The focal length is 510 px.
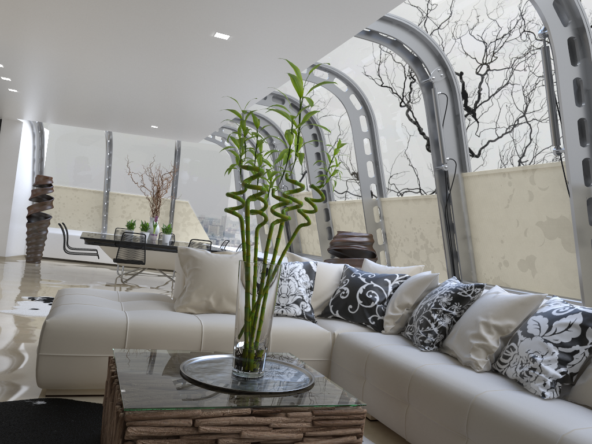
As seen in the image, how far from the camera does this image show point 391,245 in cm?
661

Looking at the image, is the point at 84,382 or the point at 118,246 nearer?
the point at 84,382

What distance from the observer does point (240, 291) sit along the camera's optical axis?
233cm

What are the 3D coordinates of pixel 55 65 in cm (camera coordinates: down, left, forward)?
(-195, 300, 639)

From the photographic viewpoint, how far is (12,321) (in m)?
4.85

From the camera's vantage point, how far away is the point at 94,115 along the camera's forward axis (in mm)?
9231

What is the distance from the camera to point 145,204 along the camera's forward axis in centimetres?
1230

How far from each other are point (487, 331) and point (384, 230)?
3993 mm

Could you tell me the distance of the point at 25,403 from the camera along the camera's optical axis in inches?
110

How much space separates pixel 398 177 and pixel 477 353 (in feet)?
12.5

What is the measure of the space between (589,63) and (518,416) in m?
2.85

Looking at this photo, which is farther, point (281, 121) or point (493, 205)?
point (281, 121)

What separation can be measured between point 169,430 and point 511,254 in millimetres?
3830

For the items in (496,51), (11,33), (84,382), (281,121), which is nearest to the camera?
(84,382)

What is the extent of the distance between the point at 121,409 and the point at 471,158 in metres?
4.22

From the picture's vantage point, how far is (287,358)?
277 cm

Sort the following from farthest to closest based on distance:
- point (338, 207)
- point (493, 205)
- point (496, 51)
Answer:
point (338, 207) > point (493, 205) > point (496, 51)

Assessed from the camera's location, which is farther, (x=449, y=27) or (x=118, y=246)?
(x=118, y=246)

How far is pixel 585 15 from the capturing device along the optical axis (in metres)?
3.70

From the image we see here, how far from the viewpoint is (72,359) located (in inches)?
116

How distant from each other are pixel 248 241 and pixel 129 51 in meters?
4.10

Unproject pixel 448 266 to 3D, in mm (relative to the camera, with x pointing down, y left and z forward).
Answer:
(457, -1555, 5232)

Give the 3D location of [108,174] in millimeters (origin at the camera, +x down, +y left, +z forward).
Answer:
(-1123, 4403, 12071)
